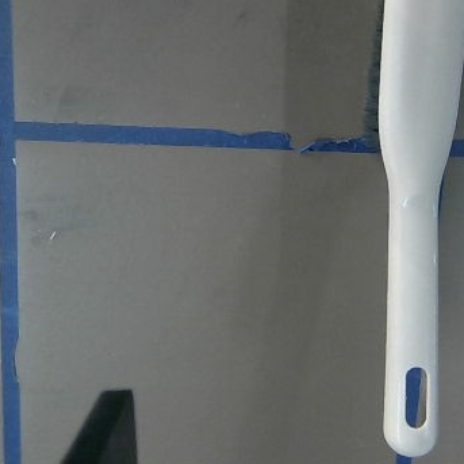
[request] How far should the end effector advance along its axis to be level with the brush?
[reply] 14.0 cm
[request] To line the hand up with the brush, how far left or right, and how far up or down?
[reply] 5.2 cm right / 7.5 cm up
